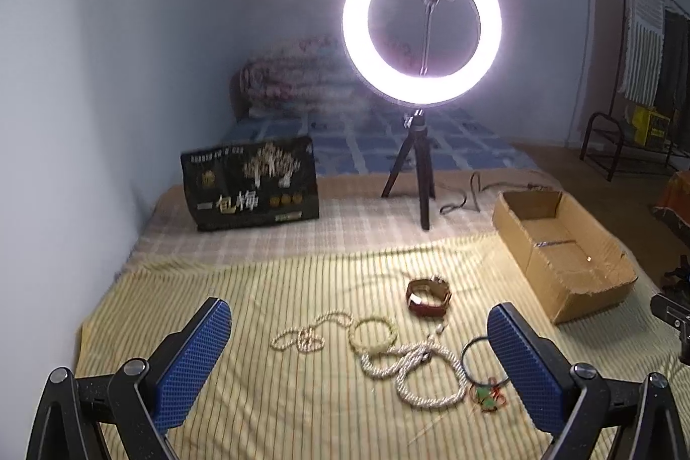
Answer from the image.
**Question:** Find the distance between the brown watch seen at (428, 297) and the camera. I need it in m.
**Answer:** I'd say 0.406 m.

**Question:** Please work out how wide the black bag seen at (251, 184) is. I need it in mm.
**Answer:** Best guess: 147 mm.

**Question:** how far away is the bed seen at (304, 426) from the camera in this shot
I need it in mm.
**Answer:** Roughly 256 mm.

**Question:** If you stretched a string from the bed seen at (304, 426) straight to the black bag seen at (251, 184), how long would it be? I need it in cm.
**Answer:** It comes to 38.9 cm.

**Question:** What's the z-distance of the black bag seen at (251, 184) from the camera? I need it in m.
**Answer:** Approximately 0.511 m.

